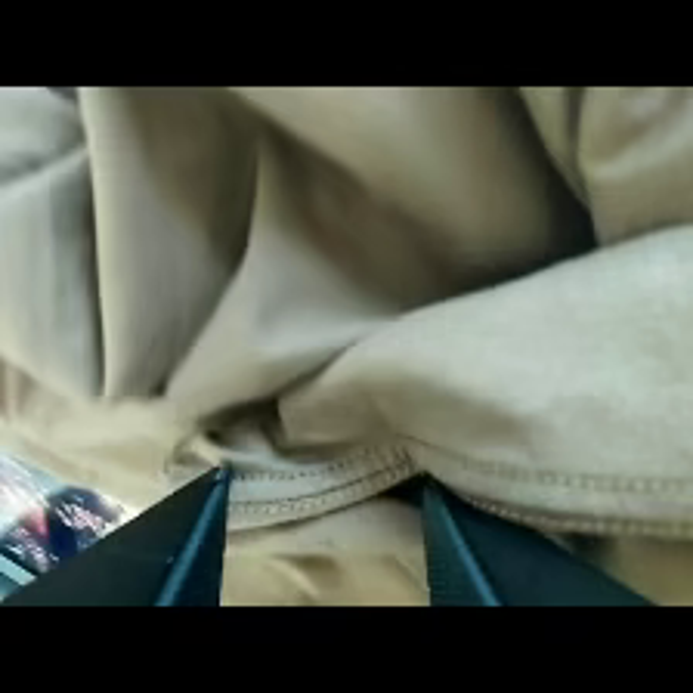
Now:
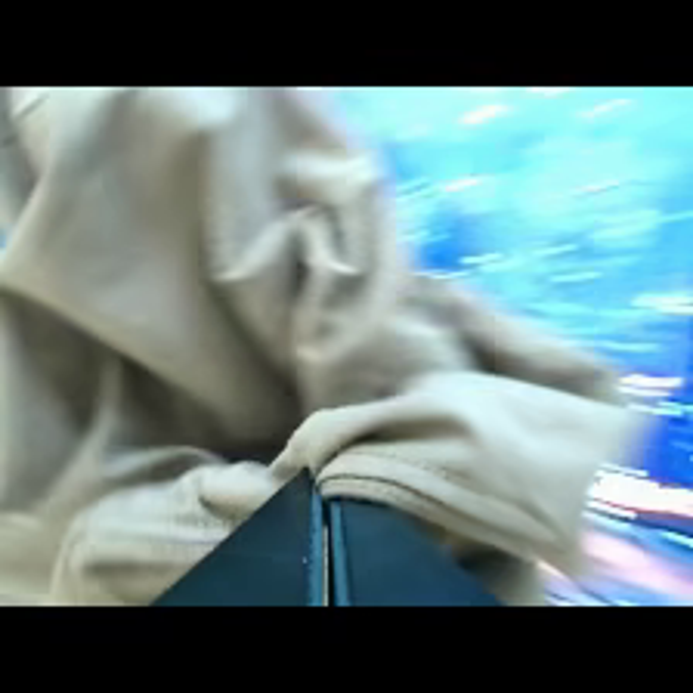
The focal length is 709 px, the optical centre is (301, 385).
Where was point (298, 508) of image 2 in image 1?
on the gripper
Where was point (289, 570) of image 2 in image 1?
on the gripper
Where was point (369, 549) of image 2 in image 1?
on the gripper
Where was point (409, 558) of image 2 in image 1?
on the gripper
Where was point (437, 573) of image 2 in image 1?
on the gripper
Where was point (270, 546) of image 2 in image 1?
on the gripper
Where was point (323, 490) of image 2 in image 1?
moved
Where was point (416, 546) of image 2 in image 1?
on the gripper
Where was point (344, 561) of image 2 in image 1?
on the gripper
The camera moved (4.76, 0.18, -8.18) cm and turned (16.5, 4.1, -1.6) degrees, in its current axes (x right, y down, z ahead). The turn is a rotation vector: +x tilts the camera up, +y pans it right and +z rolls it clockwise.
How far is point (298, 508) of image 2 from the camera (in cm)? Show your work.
Same point in image 1: it moves with the camera, so can't triangulate
Estimated depth ≈ 13.9 cm
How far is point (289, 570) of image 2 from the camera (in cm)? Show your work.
Same point in image 1: it moves with the camera, so can't triangulate
Estimated depth ≈ 11.3 cm
